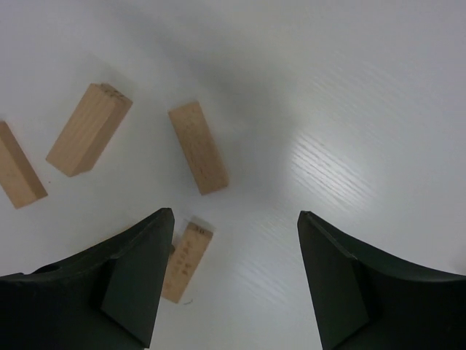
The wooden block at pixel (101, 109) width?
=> Approx. 34 mm
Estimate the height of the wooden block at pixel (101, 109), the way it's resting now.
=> Approx. 30 mm
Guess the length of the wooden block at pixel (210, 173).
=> Approx. 73 mm
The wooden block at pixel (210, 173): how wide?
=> Approx. 26 mm
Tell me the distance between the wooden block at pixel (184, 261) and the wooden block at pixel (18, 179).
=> Approx. 165 mm
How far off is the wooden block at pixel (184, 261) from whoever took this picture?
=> Approx. 257 mm
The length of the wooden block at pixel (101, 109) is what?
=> Approx. 78 mm
